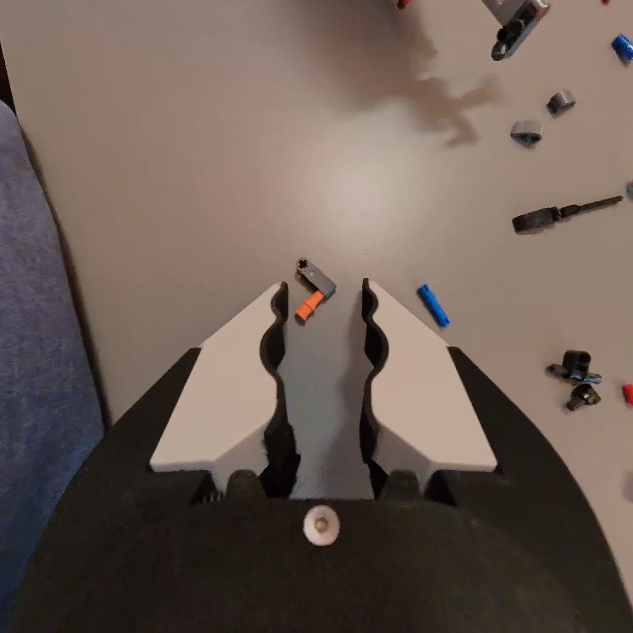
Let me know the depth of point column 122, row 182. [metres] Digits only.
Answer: 0.166
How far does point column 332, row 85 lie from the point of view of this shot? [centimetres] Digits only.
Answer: 16.9
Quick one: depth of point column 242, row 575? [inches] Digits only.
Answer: 1.8
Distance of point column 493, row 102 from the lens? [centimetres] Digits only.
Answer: 16.7
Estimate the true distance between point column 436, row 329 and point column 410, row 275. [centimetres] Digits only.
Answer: 3.2
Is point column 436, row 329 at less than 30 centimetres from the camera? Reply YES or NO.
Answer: YES
